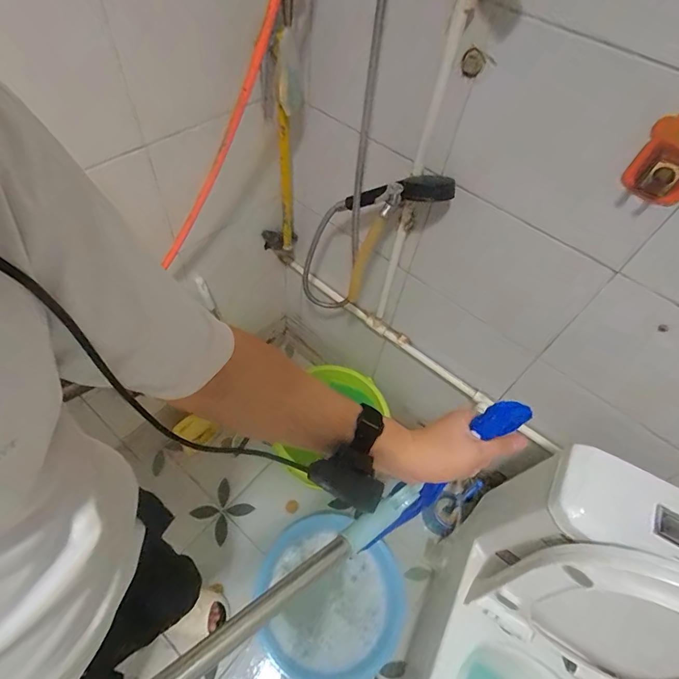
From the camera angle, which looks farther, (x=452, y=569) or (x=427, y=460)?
(x=452, y=569)

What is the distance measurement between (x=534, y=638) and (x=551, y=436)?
40.0 cm

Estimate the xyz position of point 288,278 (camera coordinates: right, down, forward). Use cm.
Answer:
(-15.4, -18.5, 122.7)

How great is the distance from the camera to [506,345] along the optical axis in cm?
85.9

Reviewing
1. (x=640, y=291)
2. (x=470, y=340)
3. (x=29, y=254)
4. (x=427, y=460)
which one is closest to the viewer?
(x=29, y=254)

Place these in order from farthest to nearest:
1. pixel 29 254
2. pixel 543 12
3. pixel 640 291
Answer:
1. pixel 640 291
2. pixel 543 12
3. pixel 29 254

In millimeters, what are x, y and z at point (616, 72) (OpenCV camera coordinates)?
(345, -332, 502)

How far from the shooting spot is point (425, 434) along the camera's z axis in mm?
416

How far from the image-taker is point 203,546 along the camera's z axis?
46.56 inches

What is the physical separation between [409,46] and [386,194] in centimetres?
41.7

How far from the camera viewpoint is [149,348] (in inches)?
11.99

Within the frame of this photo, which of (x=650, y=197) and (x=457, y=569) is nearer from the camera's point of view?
(x=650, y=197)

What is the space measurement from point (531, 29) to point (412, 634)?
52.74 inches

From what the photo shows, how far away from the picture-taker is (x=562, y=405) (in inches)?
33.06

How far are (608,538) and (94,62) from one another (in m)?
1.032

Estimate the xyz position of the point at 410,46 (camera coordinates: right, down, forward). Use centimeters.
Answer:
(15.4, -63.2, 87.2)

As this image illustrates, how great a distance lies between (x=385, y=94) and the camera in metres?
1.058

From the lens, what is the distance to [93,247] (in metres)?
0.224

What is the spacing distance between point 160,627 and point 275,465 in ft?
2.260

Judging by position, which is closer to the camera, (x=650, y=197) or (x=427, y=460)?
(x=427, y=460)

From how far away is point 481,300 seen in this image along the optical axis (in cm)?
83.9

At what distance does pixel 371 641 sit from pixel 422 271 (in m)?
0.935

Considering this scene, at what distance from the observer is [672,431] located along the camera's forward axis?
0.699 metres
